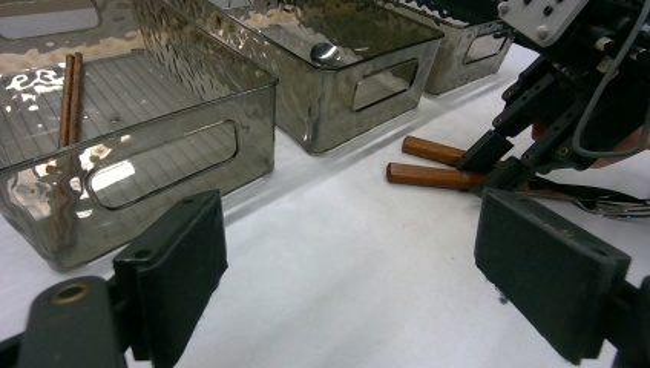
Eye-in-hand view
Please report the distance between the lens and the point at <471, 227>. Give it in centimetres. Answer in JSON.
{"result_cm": 24.1}

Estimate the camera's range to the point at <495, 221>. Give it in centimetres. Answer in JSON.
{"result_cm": 8.9}

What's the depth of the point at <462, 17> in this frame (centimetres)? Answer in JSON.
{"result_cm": 45.5}

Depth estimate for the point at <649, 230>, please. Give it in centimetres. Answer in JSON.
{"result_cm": 25.8}

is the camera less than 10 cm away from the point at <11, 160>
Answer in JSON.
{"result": false}

